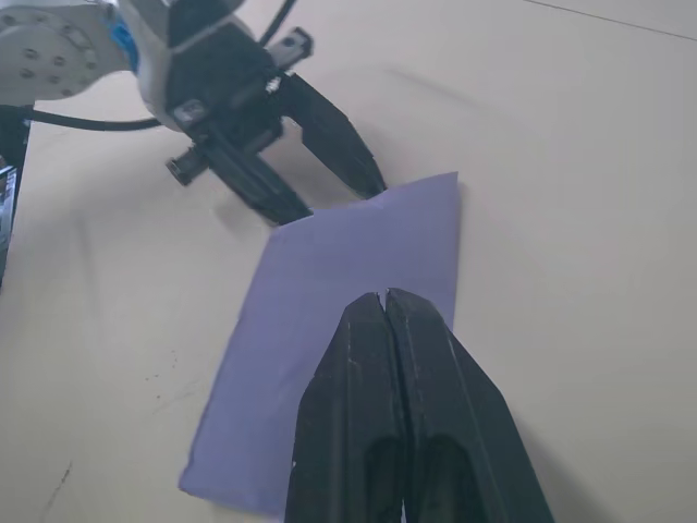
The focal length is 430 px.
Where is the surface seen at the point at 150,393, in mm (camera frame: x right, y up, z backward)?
(-80, -54, -171)

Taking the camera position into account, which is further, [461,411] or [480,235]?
[480,235]

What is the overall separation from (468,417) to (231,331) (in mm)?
131

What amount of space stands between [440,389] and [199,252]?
0.175 meters

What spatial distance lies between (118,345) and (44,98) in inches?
6.02

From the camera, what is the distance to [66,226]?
0.871ft

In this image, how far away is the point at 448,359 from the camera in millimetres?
69

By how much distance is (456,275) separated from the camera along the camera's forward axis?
155 mm

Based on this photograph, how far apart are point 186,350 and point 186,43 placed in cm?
12.6

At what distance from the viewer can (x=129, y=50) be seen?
8.32 inches

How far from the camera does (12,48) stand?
21.0cm

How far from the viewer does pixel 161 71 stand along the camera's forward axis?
174 millimetres

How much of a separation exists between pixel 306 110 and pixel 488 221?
0.096m

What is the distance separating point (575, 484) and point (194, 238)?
191mm

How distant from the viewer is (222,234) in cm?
21.4

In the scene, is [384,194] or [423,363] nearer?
[423,363]

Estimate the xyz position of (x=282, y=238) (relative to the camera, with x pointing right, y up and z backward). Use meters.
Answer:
(-0.029, 0.009, -0.185)

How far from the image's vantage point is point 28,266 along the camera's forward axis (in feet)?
0.829

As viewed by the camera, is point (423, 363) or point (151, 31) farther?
point (151, 31)

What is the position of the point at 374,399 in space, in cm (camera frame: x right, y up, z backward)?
(0.4, -2.0, -6.2)

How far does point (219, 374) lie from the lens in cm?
16.3
